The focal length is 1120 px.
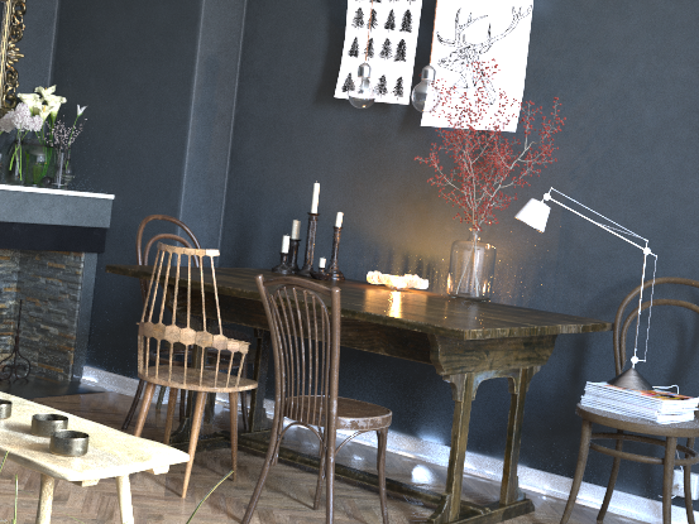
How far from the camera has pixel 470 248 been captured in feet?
14.5

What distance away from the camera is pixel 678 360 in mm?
4252

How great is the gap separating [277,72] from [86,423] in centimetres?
336

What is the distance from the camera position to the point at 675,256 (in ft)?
14.0

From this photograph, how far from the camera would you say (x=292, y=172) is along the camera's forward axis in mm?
5363

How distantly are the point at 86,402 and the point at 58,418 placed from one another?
3.09m

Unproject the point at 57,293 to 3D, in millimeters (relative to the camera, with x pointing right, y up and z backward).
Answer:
(-1507, -163, -5737)

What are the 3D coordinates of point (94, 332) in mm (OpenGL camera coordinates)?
(-1312, -363, -5728)

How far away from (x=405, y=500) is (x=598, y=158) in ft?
5.00

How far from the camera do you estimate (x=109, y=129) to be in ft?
18.7

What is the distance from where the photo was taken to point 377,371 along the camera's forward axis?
5.05m

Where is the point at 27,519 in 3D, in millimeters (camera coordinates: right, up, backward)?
(-978, -781, -3400)

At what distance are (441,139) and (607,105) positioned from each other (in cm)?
76

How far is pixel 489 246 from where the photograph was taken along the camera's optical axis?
4.43m

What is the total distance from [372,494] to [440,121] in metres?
1.58

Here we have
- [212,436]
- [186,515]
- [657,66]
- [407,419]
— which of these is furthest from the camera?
[407,419]

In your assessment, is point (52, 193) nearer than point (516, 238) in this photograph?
No

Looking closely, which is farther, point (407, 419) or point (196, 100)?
point (196, 100)

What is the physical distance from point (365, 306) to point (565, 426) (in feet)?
3.96

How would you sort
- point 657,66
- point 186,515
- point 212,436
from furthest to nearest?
point 212,436 > point 657,66 > point 186,515

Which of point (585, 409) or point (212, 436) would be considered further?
point (212, 436)

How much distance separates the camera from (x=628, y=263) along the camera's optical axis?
437 cm

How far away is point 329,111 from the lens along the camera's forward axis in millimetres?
5241
